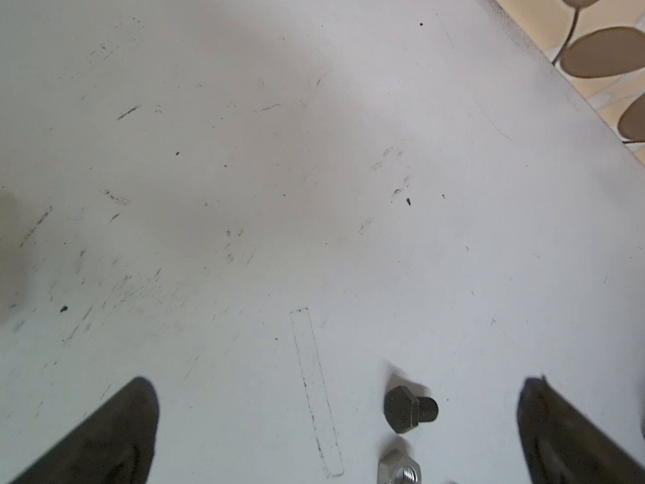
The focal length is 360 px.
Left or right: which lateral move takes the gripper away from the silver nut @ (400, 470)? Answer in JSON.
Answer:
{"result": "left"}
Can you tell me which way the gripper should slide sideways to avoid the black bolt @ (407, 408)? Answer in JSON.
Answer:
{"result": "left"}
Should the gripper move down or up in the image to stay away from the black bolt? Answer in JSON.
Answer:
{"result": "up"}
